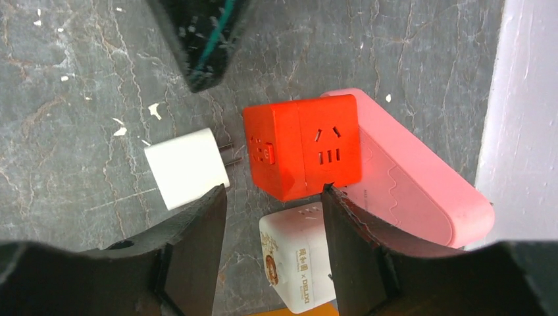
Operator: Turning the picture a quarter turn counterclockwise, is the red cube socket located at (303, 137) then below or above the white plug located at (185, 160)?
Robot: Above.
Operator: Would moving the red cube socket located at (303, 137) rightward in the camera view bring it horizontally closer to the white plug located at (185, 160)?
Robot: No.
